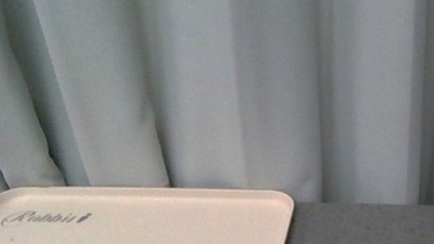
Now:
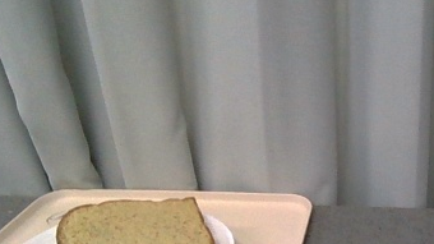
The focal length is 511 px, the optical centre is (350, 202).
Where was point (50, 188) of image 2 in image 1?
[5, 185]
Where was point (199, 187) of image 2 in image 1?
[170, 182]
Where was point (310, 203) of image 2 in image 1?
[292, 201]
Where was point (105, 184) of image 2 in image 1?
[67, 179]
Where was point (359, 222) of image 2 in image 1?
[345, 222]
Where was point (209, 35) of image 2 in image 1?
[176, 16]
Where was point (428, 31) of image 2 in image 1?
[420, 11]
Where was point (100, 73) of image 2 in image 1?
[53, 60]
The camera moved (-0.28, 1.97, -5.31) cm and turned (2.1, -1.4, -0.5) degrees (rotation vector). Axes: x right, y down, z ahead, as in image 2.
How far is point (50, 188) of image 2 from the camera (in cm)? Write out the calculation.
In image 1: (5, 185)
Lens distortion: small
Without the rotation = (5, 185) rotated by (-2.1, 1.4, 0.5) degrees = (23, 201)
Disparity in x = 23 − 50 = -27 px
Pixels from centre = 23 − 350 = -327 px
Depth = (focal length × move right − pixels from centre × move ahead) ÷ disparity = (511 × (-0.28) − (-327) × (-5.31)) ÷ (-27) = (-143.08 − 1736.37) ÷ (-27) = -1879.45 ÷ (-27) = 69.6 cm
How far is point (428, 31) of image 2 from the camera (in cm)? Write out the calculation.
In image 1: (420, 11)
Lens distortion: small
Without the rotation = (420, 11) rotated by (-2.1, 1.4, 0.5) degrees = (433, 32)
Disparity in x = 433 − 428 = 5 px, too small to triangulate
Estimated depth ≈ 57.0 cm
